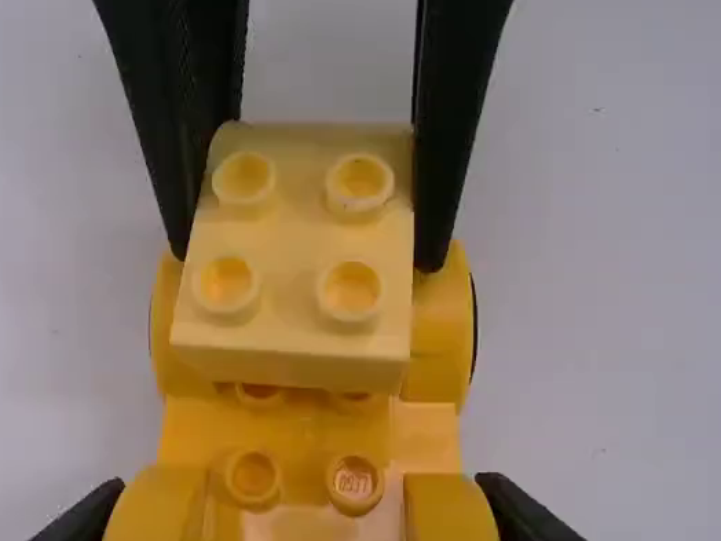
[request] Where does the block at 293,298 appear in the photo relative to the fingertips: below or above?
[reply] above
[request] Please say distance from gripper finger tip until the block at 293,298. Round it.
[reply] 4cm
